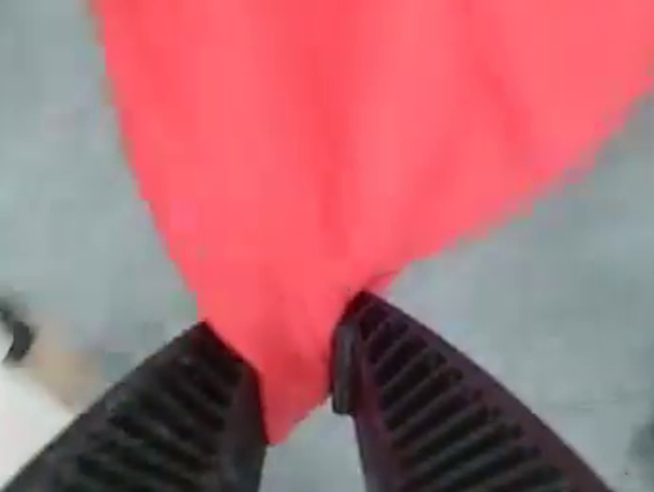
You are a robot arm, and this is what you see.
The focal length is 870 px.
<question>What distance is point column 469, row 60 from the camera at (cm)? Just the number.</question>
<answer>17.8</answer>
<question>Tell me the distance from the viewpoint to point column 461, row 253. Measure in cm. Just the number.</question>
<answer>22.5</answer>
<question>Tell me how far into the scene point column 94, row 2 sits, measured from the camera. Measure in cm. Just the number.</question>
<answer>19.4</answer>
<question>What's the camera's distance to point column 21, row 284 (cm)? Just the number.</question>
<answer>22.9</answer>
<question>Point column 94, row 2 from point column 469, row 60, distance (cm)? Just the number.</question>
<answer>8.5</answer>
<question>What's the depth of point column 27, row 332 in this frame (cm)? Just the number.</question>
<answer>23.4</answer>
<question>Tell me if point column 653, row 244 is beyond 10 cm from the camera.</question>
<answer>yes</answer>
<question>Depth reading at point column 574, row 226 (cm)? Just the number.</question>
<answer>22.3</answer>
